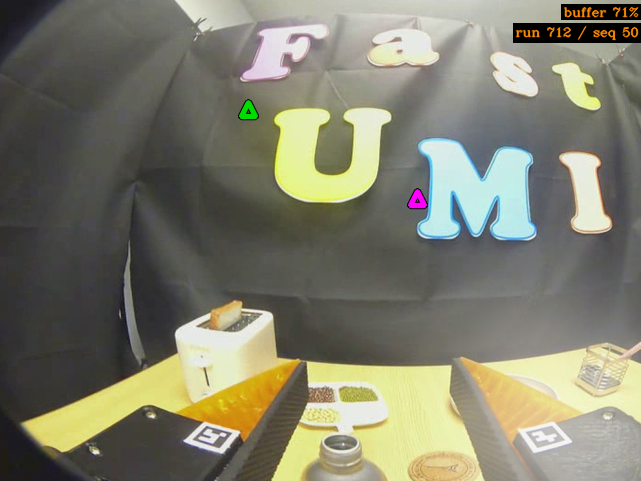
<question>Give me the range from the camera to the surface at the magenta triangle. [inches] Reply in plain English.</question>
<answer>The estimated depth of the surface at the magenta triangle from the camera is 26.7 inches.</answer>
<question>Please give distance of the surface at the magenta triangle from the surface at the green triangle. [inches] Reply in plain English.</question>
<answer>The actual distance between the surface at the magenta triangle and the surface at the green triangle is close to 21.9 inches.</answer>
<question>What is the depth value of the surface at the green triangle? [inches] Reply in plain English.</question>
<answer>The surface at the green triangle lies at roughly 30.6 inches from the camera.</answer>
